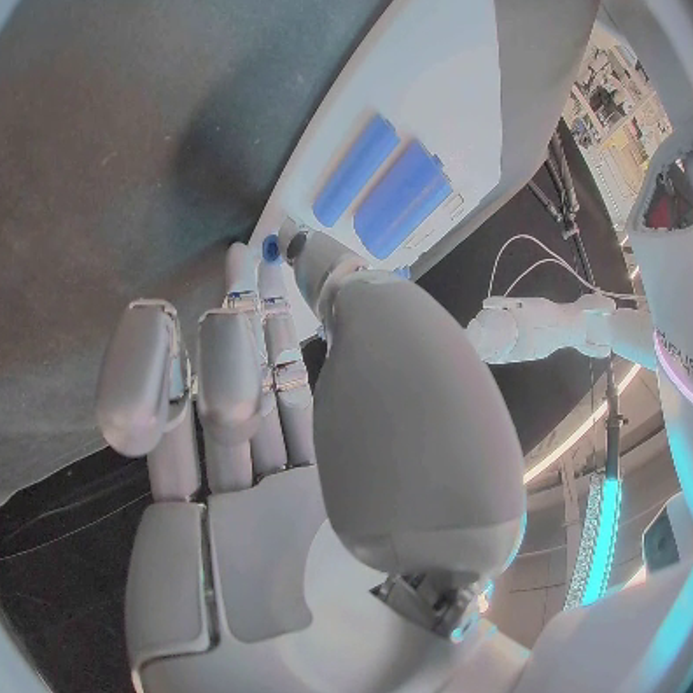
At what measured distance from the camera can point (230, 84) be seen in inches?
1.80

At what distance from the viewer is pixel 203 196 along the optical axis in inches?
2.93

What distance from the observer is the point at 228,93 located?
0.157ft

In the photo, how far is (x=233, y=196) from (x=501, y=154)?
293mm

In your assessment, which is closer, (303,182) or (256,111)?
(256,111)

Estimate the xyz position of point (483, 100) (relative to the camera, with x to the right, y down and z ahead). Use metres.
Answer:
(0.092, -0.124, 0.105)

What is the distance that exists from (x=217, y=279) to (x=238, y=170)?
2.63 inches

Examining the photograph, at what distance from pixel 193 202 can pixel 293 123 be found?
0.152 feet

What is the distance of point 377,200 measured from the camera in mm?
130

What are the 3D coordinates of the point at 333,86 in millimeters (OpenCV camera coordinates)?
(-4, -78, 67)

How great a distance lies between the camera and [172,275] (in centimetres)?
9.6

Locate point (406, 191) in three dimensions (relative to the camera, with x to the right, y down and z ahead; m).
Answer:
(0.034, -0.068, 0.118)

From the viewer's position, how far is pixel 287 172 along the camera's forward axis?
91 millimetres

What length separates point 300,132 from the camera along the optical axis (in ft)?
0.258

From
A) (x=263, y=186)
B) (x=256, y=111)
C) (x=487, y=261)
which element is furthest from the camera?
(x=487, y=261)

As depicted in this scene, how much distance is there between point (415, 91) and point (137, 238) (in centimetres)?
13.0

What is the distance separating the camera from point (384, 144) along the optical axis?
8.7cm

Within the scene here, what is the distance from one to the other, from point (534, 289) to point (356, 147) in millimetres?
832

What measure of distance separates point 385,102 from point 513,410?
112.9cm

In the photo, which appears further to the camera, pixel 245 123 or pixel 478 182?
pixel 478 182

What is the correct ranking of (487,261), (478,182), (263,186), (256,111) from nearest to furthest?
(256,111) < (263,186) < (478,182) < (487,261)

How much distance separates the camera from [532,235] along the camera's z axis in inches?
23.56
